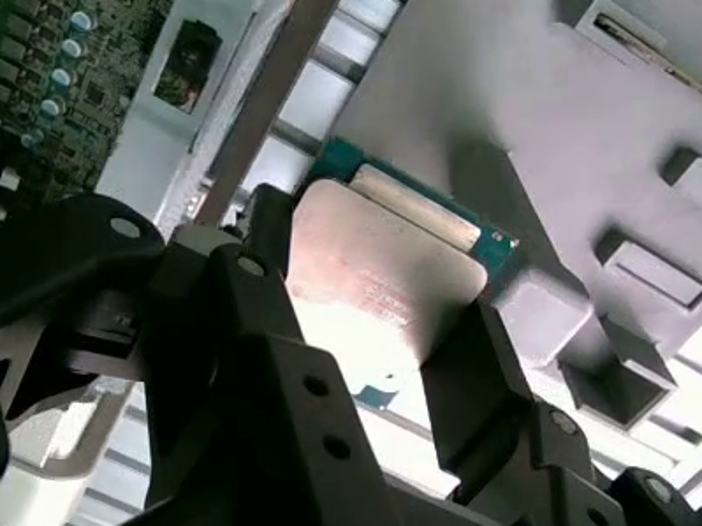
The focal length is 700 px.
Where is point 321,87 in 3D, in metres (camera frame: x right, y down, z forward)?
(-0.014, -0.081, 0.328)

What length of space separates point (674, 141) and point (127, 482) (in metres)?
0.372

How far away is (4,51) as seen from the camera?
0.988ft

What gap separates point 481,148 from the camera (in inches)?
13.12

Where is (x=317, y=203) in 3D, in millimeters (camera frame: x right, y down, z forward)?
(-7, -12, 141)

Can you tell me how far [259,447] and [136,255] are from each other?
0.132 ft

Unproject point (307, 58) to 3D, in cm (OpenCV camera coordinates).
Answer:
(-1.9, -8.7, 30.7)

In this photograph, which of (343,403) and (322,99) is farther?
(322,99)

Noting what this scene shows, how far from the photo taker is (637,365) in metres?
0.337

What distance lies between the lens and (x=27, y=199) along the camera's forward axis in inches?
12.93

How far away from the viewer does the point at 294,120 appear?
335 millimetres

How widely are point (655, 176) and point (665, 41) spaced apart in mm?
70

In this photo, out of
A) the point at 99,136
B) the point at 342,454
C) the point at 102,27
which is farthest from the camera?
the point at 99,136

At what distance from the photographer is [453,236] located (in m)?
0.147

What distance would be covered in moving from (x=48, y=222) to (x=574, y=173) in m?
0.281

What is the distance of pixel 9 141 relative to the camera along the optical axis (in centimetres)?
32.2

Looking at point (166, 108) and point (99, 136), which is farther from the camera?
point (99, 136)

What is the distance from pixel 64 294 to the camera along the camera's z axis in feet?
0.307

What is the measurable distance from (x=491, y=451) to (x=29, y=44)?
0.275 m

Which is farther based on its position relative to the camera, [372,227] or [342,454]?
[372,227]

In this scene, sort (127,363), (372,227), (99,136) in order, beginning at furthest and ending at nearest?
1. (99,136)
2. (372,227)
3. (127,363)

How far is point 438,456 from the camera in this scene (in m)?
0.142

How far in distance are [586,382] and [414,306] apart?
0.259 m
